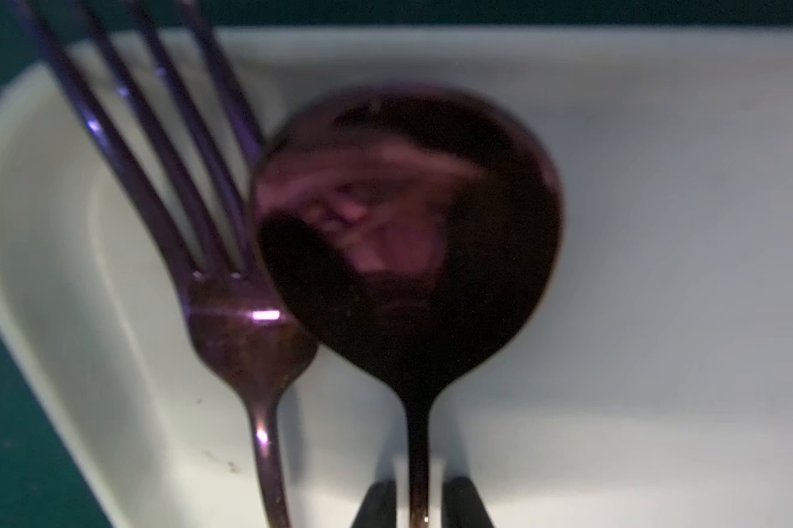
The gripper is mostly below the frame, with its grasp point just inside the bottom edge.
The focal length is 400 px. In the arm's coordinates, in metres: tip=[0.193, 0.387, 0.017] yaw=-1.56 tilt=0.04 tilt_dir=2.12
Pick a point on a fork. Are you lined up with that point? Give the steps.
Fork: pixel (250, 339)
Going straight down, the gripper lands at: (430, 523)
Gap right in the picture ≈ -0.030 m
Gap up in the picture ≈ 0.051 m
Picture right, in the arm's axes = (cos(yaw), sin(yaw)) = (cos(-1.56), sin(-1.56)) = (0.011, -1.000)
Picture up, in the arm's axes = (-sin(yaw), cos(yaw)) = (1.000, 0.011)
Move = gap right * picture right + gap up * picture up = -0.030 * (0.011, -1.000) + 0.051 * (1.000, 0.011) = (0.051, 0.031) m
New position = tip + move = (0.193, 0.387) + (0.051, 0.031) = (0.244, 0.418) m
Length of the move = sqrt(0.051^2 + 0.031^2) = 0.060 m
Lined up (within 0.02 m)? 0.060 >= 0.02, so no
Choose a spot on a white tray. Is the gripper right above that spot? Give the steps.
White tray: pixel (716, 441)
Going straight down, the gripper lands at: (430, 523)
Gap right in the picture ≈ 0.060 m
Gap up in the picture ≈ 0.022 m
Picture right, in the arm's axes = (cos(yaw), sin(yaw)) = (cos(-1.56), sin(-1.56)) = (0.011, -1.000)
Picture up, in the arm's axes = (-sin(yaw), cos(yaw)) = (1.000, 0.011)
Move = gap right * picture right + gap up * picture up = 0.060 * (0.011, -1.000) + 0.022 * (1.000, 0.011) = (0.023, -0.060) m
New position = tip + move = (0.193, 0.387) + (0.023, -0.060) = (0.216, 0.327) m
Length of the move = sqrt(0.023^2 + (-0.060)^2) = 0.064 m
Lined up (within 0.02 m)? 0.064 >= 0.02, so no
